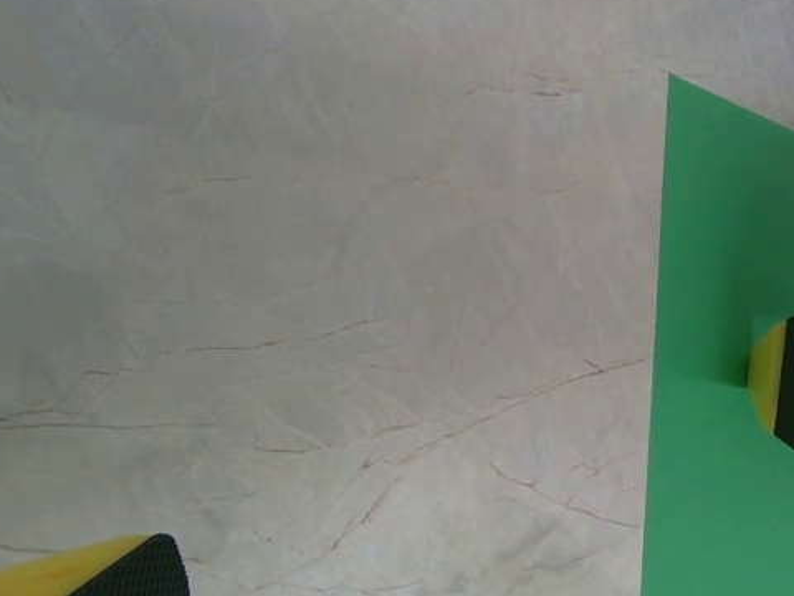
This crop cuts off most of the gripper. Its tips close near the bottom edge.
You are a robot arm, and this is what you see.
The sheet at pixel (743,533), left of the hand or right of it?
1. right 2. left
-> 1.
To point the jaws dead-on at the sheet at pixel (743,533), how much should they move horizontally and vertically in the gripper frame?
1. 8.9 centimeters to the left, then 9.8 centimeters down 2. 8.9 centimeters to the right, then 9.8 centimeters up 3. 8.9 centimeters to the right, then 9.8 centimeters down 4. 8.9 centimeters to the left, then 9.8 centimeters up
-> 3.
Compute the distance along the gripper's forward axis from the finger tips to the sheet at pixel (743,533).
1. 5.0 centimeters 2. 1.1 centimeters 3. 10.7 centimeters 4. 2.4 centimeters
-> 3.
